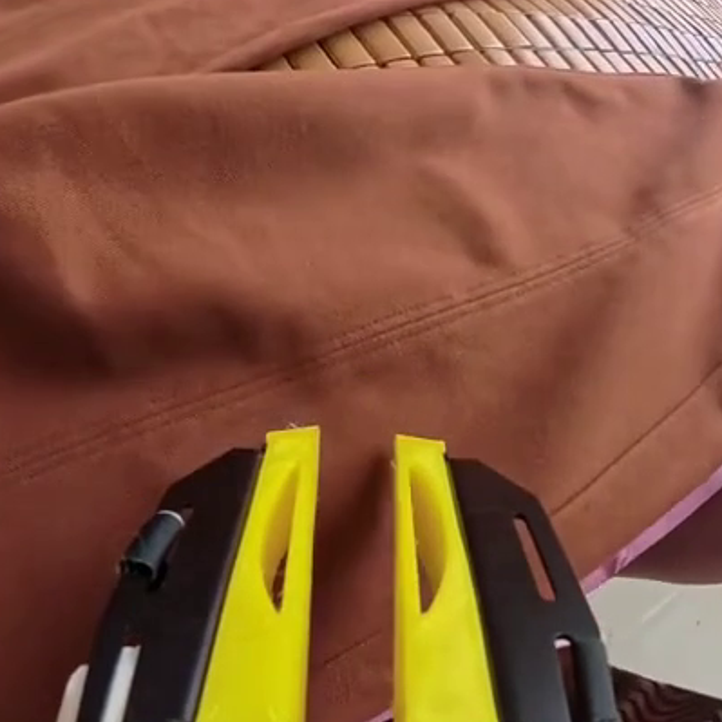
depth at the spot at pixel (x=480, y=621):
7.3 cm
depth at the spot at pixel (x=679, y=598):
77.4 cm
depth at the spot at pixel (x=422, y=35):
30.2 cm
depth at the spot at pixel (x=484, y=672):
6.4 cm
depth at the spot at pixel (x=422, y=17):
31.1 cm
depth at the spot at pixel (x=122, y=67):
24.9 cm
